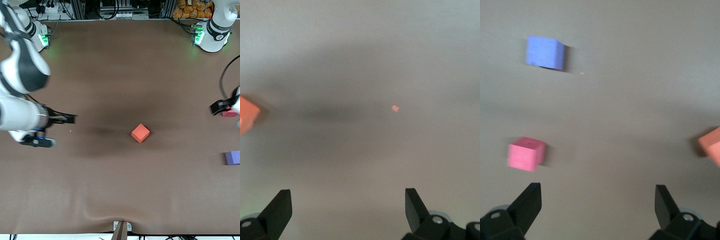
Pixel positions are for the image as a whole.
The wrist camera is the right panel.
Estimate the actual length of the purple cube near (545, 52). 3.5 in
Check whether the width of the red-pink cube near (525, 154) is under 3 in. Return a boolean. False
Am I right that the purple cube near (545, 52) is wider than 1 in? Return a boolean. True
distance camera the red-pink cube near (525, 154) 18.1 in
